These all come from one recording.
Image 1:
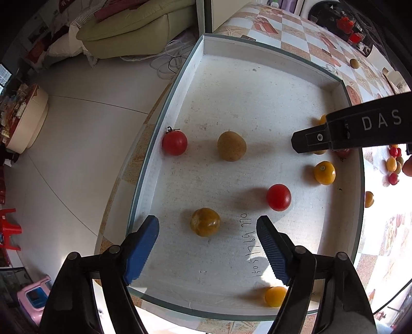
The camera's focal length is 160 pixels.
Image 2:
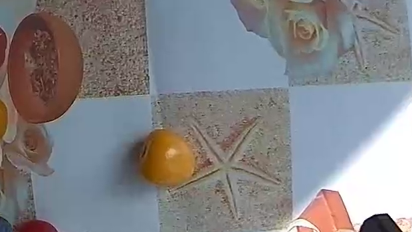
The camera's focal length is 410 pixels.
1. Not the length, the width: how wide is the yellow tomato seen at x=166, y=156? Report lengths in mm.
Somewhere near 24 millimeters.
